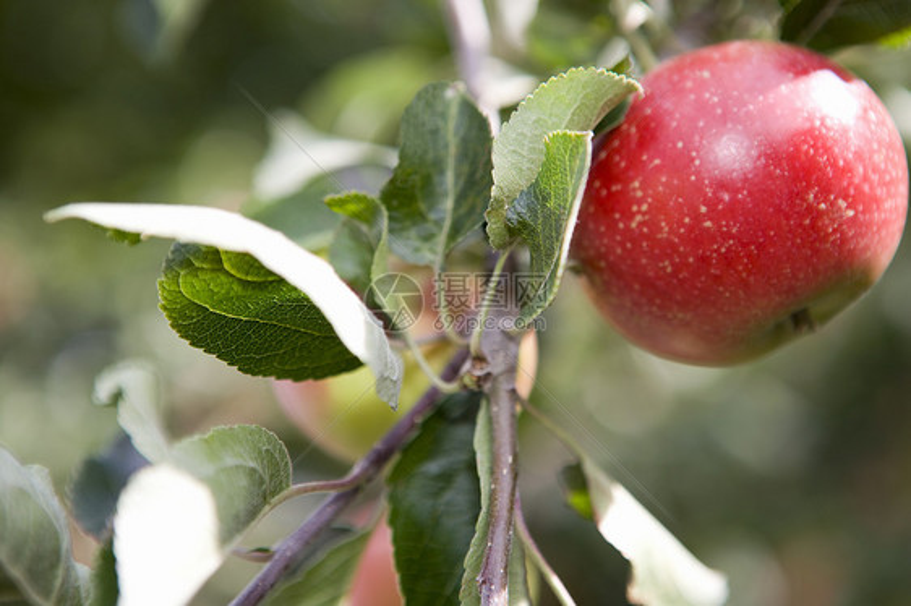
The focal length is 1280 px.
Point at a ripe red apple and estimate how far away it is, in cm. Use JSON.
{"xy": [741, 201], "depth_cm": 28.2}
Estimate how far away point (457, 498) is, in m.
0.31
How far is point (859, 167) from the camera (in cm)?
28.7
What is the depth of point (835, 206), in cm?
28.5
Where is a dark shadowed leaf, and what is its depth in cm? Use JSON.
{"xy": [438, 175], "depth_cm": 31.2}
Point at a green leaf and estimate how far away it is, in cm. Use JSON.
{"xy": [274, 261], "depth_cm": 24.2}
